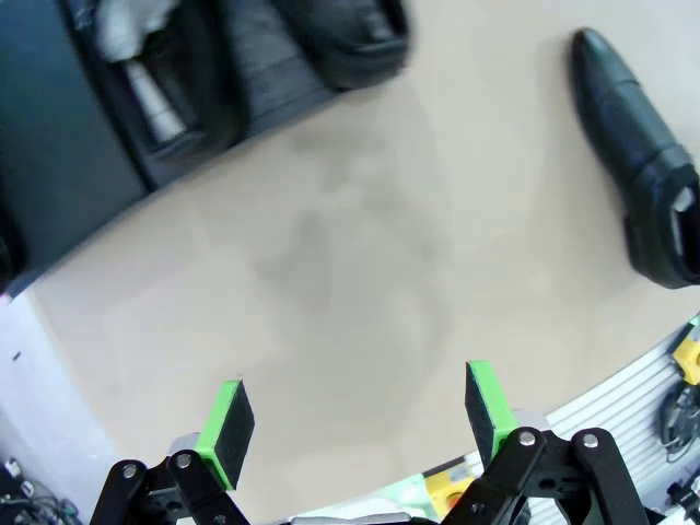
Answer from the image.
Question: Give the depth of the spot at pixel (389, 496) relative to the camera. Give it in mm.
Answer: about 566 mm

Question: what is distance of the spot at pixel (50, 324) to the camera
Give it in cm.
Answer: about 37.1 cm

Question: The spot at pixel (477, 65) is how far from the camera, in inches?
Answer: about 12.7 in

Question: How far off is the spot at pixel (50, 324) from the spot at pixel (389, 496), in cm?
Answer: about 54.9 cm

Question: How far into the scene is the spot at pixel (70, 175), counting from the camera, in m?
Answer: about 0.266 m

